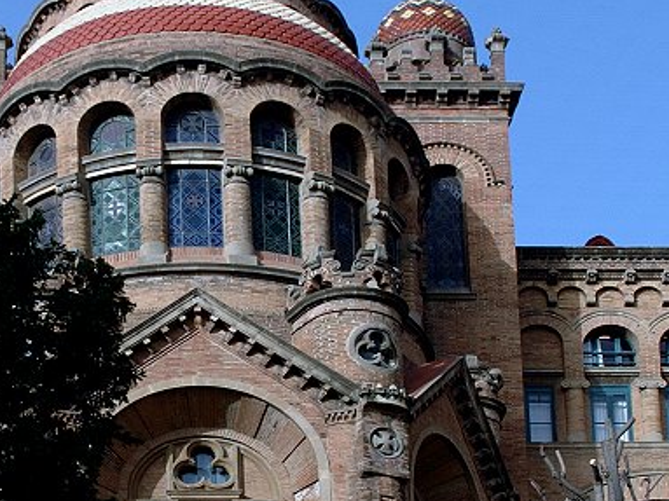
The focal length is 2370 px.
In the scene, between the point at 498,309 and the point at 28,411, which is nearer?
the point at 28,411

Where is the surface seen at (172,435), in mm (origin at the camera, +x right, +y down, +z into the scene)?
(-2562, 2921, 37266)

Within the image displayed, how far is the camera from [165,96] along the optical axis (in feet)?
134

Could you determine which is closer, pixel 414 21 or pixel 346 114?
pixel 346 114

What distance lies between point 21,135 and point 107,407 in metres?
14.7

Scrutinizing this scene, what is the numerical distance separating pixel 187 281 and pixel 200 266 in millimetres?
335

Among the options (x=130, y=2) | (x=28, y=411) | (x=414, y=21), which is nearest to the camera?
(x=28, y=411)

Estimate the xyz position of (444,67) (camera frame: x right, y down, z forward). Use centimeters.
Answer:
(235, -392, 5070)

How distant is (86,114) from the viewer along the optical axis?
4103cm

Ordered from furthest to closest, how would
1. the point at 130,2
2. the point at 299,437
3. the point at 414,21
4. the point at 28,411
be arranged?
the point at 414,21 > the point at 130,2 > the point at 299,437 > the point at 28,411

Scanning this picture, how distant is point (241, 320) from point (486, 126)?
14.8 m

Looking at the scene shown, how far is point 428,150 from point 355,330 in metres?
13.1

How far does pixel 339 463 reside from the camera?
35.7 meters

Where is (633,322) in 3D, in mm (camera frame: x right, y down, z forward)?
(6205, 1489, 49480)

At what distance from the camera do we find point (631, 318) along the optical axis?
4951 centimetres

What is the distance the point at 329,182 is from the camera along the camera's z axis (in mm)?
40997

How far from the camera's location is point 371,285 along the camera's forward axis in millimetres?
37452

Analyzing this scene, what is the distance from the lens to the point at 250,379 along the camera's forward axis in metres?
36.5

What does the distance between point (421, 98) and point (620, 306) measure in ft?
19.7

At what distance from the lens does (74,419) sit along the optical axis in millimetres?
27790

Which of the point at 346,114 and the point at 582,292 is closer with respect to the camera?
the point at 346,114

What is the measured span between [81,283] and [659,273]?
2351 centimetres

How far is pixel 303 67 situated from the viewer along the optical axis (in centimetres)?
4142
